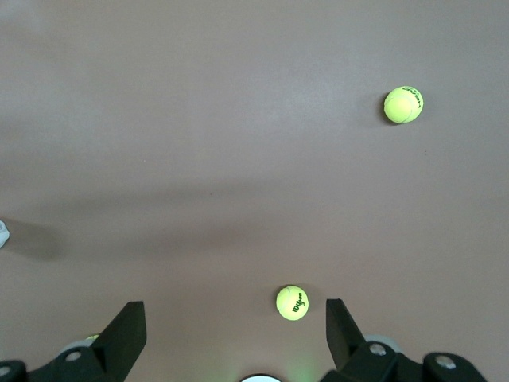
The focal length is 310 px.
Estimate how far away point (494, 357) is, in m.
0.70
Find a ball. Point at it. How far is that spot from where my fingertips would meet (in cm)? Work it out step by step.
Where the fingertips would meet: at (236, 304), depth ≈ 16.4 cm
Ball: at (292, 302), depth ≈ 64.0 cm
Ahead = object depth - fingertip depth = 64.0 - 16.4 = 47.6 cm
Right of the fingertips ≈ 8.5 cm
Down from the fingertips ≈ 17.1 cm
Distance = √(ahead² + right² + down²) = √(47.6² + 8.5² + 17.1²) = 51.3 cm
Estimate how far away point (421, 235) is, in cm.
65.6
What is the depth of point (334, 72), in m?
0.60
